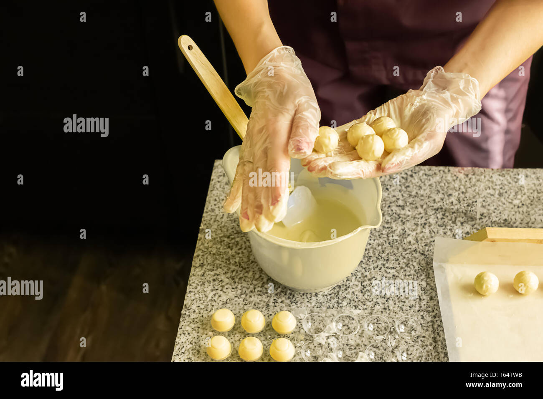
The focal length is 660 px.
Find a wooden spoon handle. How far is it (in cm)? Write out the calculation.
Pixel: (214, 84)
Opposite edges: (181, 36), (244, 132)
Apparent size = √((244 - 181)² + (132 - 36)²) = 115 px
Actual size ≈ 13.5 cm
Distance from the camera = focal length × actual size / apparent size = 660 × 13.5 / 115 = 77.5 cm
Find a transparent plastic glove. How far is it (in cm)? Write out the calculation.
Pixel: (272, 137)
Opposite edges: (249, 230), (290, 48)
Apparent size = √((290 - 249)² + (230 - 48)²) = 187 px
Actual size ≈ 20.6 cm
Distance from the camera = focal length × actual size / apparent size = 660 × 20.6 / 187 = 72.7 cm
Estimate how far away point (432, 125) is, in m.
0.762
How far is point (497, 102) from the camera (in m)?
0.975
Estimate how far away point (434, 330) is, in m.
0.710
